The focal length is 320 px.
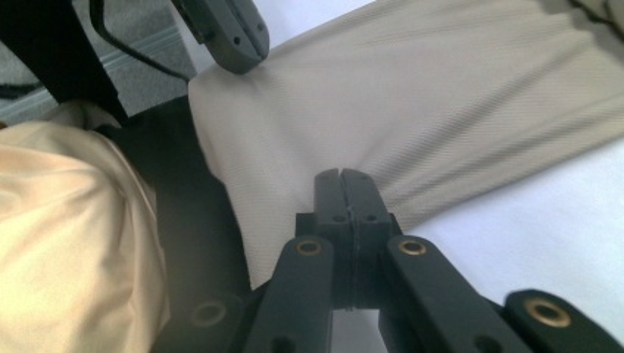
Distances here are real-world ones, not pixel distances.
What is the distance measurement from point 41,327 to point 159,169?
0.404 ft

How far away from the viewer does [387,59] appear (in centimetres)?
16.1

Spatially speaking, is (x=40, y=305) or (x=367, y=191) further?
(x=40, y=305)

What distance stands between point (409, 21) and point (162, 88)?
1.078 meters

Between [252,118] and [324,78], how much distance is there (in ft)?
0.137

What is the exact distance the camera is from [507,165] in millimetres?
120

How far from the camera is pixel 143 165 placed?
0.256m

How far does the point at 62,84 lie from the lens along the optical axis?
36.5 cm

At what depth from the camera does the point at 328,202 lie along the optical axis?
8.6 cm

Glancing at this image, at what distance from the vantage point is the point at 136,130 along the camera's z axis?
0.289 m

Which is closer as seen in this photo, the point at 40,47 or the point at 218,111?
the point at 218,111

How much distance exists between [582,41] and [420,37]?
3.04 inches

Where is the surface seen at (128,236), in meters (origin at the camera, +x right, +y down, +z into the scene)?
(-0.117, 0.039, 0.204)

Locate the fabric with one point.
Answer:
(442, 94)

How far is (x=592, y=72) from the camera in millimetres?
142

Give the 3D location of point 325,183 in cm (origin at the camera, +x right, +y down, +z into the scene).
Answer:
(0.4, 0.2, 9.7)

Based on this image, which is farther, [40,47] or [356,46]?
[40,47]

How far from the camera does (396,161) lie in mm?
124
